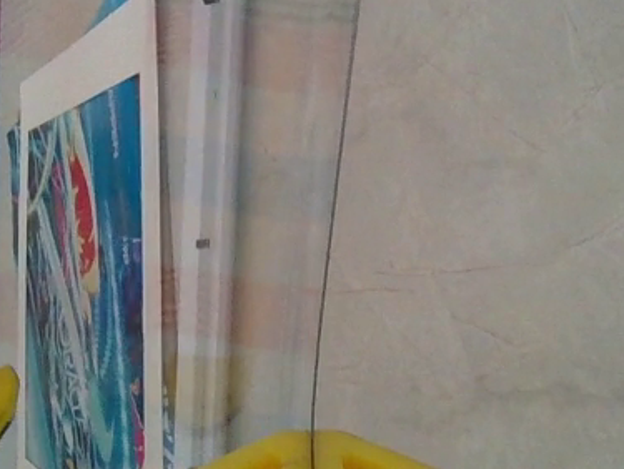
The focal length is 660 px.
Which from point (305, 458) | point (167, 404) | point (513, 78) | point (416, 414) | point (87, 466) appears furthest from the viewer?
point (87, 466)

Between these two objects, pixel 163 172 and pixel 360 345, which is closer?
pixel 360 345

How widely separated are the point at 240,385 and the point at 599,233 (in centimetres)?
19.7

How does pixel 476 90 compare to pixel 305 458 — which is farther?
pixel 476 90

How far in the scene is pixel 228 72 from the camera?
1.020 ft

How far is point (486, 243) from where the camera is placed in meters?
0.215

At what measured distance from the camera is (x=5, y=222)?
2.233 feet

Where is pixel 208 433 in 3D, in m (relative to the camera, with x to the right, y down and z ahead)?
(-0.050, 0.097, 0.320)

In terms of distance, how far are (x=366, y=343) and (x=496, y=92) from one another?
0.107 metres

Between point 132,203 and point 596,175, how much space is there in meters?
0.308

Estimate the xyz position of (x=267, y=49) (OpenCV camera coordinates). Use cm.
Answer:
(-2.2, -8.9, 31.0)

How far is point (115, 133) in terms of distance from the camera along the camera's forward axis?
0.446 m

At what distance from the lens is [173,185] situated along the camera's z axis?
0.383m

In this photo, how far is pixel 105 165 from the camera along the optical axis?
0.460 m

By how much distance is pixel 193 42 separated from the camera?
320 millimetres

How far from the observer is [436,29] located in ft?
0.757

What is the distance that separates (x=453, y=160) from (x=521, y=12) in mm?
52

